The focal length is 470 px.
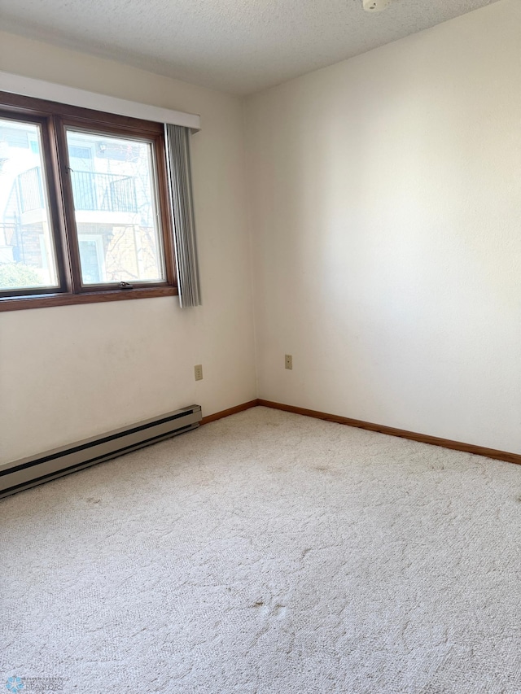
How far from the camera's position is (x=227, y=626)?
1.50 m

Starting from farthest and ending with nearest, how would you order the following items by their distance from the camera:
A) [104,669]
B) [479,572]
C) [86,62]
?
[86,62], [479,572], [104,669]

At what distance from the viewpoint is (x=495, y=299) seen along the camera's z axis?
2525mm

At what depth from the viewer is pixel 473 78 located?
2.44 metres

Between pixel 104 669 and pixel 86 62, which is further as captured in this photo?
pixel 86 62

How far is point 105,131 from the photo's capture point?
9.16 feet

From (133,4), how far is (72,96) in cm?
62

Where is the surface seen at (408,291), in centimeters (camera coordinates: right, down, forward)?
(90, -34, 285)

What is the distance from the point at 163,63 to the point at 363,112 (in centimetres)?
125

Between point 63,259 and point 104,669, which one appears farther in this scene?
point 63,259

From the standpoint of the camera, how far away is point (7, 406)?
249 centimetres

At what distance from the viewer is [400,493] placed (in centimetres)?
229

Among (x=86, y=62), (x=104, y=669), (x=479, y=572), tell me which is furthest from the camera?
(x=86, y=62)

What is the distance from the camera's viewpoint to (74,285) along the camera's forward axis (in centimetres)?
270

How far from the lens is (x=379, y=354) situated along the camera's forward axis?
3.06m

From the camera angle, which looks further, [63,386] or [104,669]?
[63,386]

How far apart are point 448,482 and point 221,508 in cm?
116

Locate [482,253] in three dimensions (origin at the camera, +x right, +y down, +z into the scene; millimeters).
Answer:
(1203, -508, 2529)

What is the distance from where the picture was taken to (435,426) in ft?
9.41

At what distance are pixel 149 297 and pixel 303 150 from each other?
146cm

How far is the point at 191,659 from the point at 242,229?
2.90 metres

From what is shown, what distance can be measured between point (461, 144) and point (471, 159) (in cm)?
11

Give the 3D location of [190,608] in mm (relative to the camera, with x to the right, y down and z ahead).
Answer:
(-239, 889, 1582)
